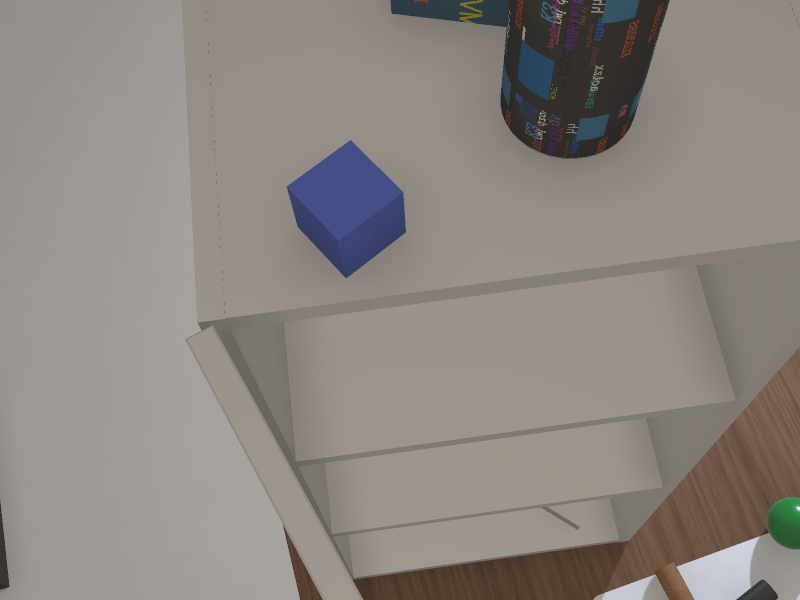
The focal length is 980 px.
Give the 3D distance separating the block at [348, 208] and the spot at [547, 542]. Tell me briefly.
Answer: 30.4 inches or so.
What's the distance to the spot at [661, 571] from the camera position? Tell me briefly.
Answer: Depth: 42.3 inches.
What's the distance to the spot at [547, 542] from the camera position? Tell me briefly.
Answer: 43.5 inches from the camera.
Which sits closer to the camera, the spot at [732, 37] or the spot at [324, 501], in this frame? Tell me briefly.
Answer: The closer one is the spot at [732, 37].
